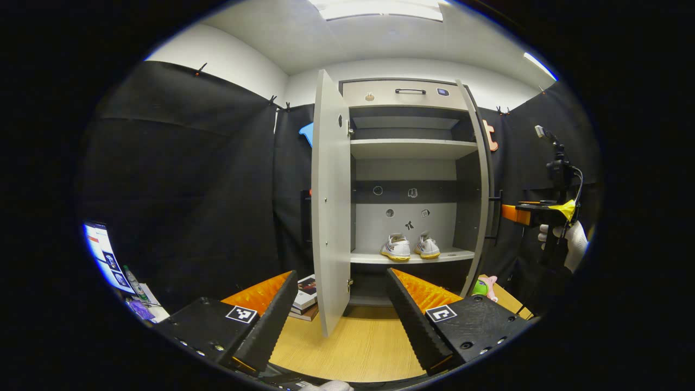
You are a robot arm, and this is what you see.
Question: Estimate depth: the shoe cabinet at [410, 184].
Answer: 73.8 cm

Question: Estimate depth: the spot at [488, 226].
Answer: 41.9 cm

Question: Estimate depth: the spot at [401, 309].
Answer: 9.4 cm

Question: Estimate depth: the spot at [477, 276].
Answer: 41.6 cm

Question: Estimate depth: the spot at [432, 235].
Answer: 72.2 cm

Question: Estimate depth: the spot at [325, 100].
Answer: 31.8 cm

